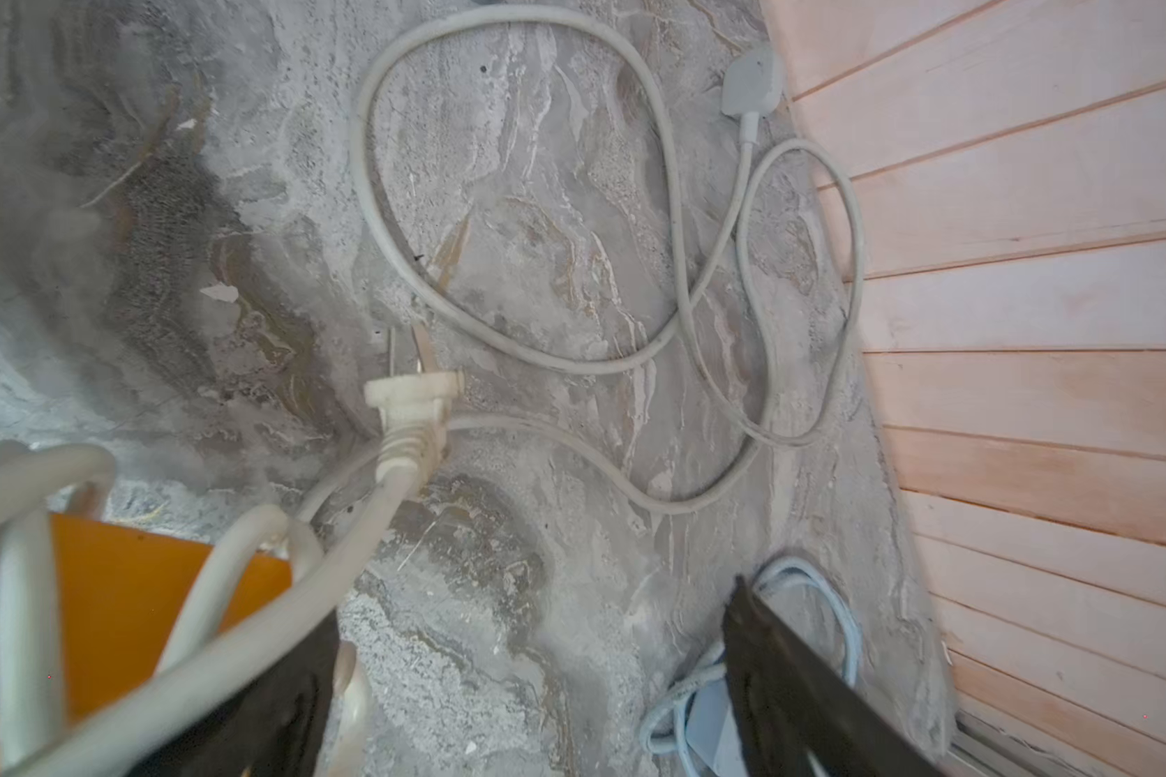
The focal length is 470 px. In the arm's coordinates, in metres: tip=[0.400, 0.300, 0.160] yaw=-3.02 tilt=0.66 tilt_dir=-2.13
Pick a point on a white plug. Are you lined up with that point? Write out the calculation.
White plug: pixel (754, 77)
Where the gripper would land if lowered straight down: (404, 475)
Error right in the image ≈ 0.202 m
Error up in the image ≈ 0.217 m
Image right, in the arm's axes = (cos(yaw), sin(yaw)) = (cos(-3.02), sin(-3.02)) = (-0.993, -0.121)
Image up, in the arm's axes = (-sin(yaw), cos(yaw)) = (0.121, -0.993)
Move = error right × image right + error up × image up = 0.202 × (-0.993, -0.121) + 0.217 × (0.121, -0.993) = (-0.174, -0.240) m
Target = tip + move = (0.400, 0.300) + (-0.174, -0.240) = (0.226, 0.060) m
Length of the move = √((-0.174)² + (-0.240)²) = 0.296 m
Lined up (within 0.02 m)? 0.296 ≥ 0.02, so no
